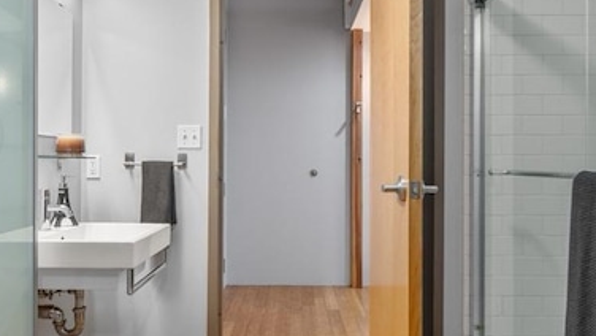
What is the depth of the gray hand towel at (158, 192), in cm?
269.9
